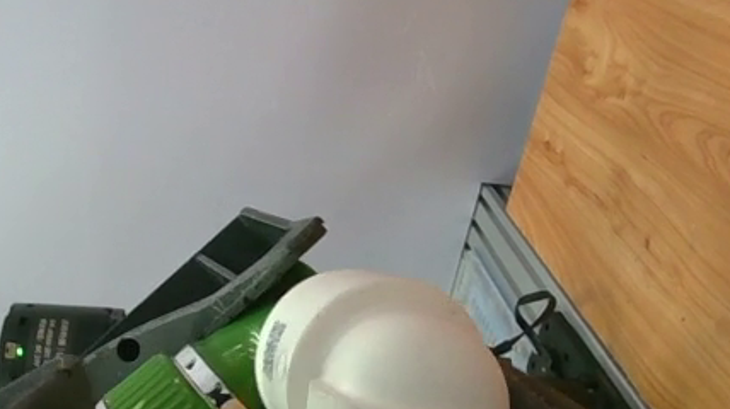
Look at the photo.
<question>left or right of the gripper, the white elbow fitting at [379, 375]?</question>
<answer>right</answer>
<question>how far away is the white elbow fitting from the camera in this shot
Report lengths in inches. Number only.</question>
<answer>4.1</answer>
